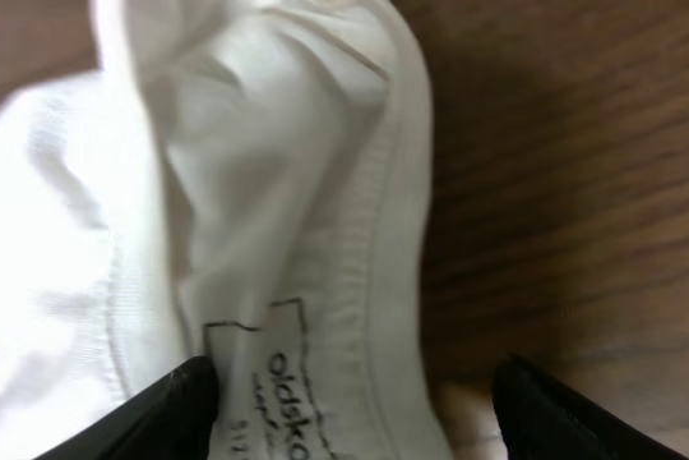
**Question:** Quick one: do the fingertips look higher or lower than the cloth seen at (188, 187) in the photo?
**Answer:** lower

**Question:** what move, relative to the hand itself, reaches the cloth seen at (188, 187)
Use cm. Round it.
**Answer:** 4 centimeters to the left; 4 centimeters up; 3 centimeters forward

